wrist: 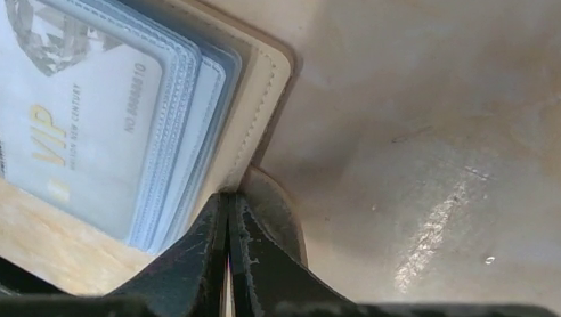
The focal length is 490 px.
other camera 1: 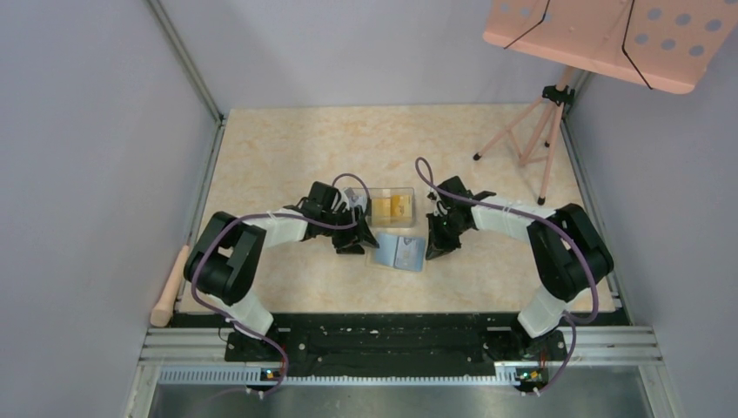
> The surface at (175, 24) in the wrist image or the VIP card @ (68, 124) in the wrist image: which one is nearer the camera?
surface at (175, 24) in the wrist image
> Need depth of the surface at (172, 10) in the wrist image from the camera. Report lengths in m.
0.110
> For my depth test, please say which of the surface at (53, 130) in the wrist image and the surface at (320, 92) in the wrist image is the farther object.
surface at (53, 130) in the wrist image
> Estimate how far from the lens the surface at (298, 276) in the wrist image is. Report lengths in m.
0.087
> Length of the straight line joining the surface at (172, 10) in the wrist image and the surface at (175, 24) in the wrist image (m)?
0.004
